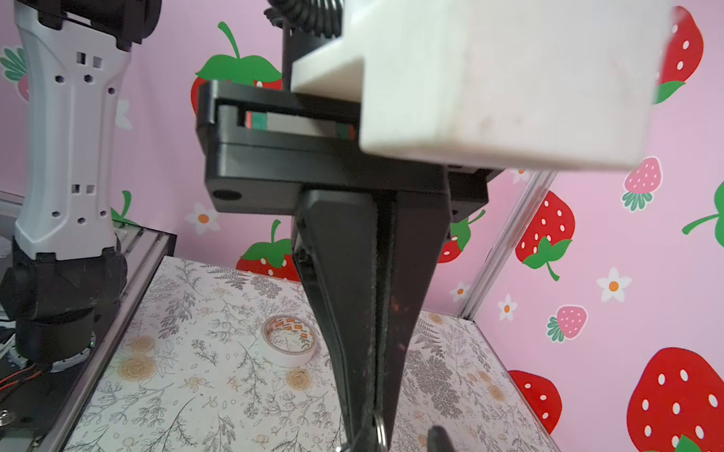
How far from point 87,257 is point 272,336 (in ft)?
0.914

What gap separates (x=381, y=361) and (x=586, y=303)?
70.9 cm

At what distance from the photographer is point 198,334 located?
0.546 m

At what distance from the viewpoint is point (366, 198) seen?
0.104 m

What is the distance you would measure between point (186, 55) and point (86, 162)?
0.357m

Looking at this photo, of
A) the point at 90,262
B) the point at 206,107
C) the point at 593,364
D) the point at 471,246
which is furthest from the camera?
the point at 471,246

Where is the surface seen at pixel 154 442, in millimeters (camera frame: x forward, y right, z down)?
(393, -221, 220)

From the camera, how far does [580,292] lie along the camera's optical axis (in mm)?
669

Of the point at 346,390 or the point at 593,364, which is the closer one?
the point at 346,390

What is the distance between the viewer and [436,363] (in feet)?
2.260

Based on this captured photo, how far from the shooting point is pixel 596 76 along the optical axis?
38 mm

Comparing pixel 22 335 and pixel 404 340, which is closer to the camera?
pixel 404 340

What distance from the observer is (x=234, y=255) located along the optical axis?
77.7cm

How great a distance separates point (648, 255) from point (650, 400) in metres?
0.230

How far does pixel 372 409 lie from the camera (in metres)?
0.107

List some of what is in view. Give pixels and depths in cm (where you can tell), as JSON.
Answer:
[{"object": "small wire ring", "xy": [381, 445]}, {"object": "tape roll", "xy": [292, 360], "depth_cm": 54.8}, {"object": "floral mat", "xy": [177, 405], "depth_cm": 43.8}]

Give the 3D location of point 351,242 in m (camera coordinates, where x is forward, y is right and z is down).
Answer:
(0.103, -0.003, 0.005)

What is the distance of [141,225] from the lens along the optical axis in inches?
28.64
